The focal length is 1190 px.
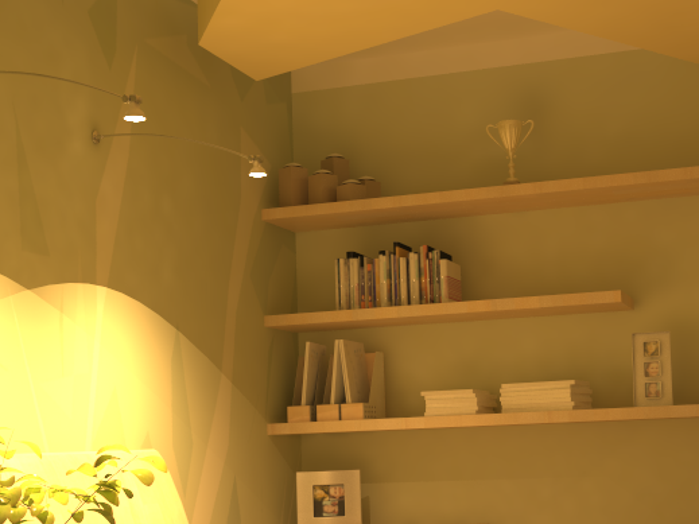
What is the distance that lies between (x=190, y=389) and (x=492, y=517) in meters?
1.25

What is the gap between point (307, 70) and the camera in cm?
488

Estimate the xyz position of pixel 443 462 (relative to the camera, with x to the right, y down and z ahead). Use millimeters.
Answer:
(354, 756, 4457)

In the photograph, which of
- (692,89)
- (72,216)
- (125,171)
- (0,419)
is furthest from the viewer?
(692,89)

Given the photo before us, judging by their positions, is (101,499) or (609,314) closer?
(101,499)

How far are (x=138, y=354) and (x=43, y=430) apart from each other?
0.51 meters

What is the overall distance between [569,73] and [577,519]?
1658 millimetres

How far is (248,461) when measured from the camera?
4251 millimetres

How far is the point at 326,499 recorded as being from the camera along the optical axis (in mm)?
4382

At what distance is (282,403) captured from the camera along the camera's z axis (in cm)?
456

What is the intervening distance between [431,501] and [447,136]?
55.0 inches

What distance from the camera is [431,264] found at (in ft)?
14.2

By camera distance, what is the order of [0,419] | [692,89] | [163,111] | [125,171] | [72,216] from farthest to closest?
[692,89] > [163,111] > [125,171] > [72,216] > [0,419]

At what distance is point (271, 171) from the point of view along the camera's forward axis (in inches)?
183

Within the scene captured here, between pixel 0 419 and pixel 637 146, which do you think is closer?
pixel 0 419

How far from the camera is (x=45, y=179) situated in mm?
3313

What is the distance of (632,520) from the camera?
4.17 m

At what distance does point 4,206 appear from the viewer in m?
3.14

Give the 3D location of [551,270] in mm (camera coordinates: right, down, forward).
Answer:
(750, 29, 4402)

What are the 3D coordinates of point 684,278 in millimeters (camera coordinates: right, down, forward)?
(1205, 55, 4214)

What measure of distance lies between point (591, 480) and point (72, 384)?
192cm

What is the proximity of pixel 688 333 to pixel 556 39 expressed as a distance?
122 centimetres
